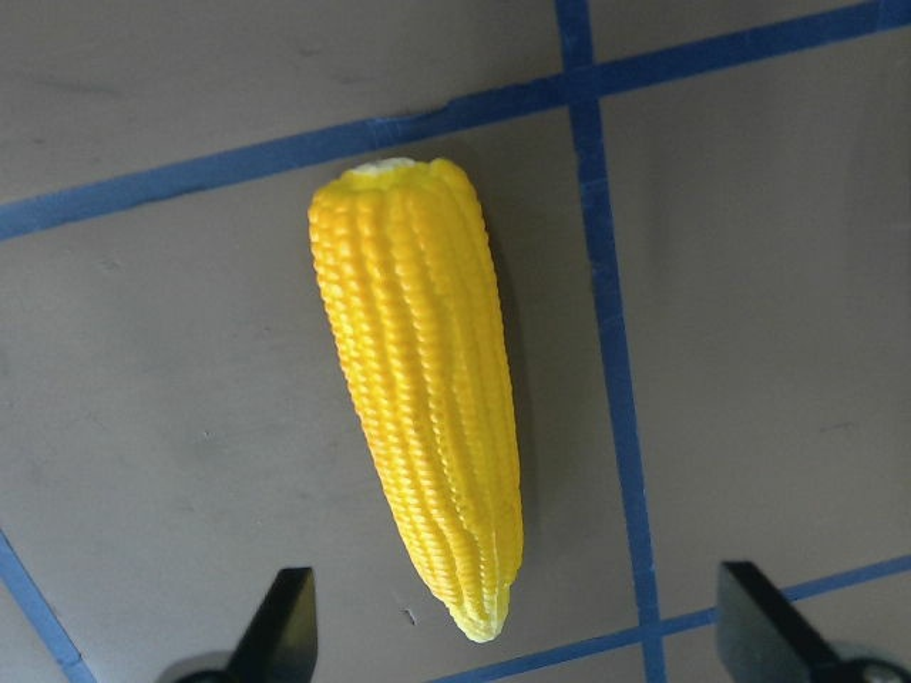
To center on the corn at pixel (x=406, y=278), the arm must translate left.
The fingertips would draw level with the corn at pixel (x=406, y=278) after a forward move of 2.2 cm.
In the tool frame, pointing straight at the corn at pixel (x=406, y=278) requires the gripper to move up.
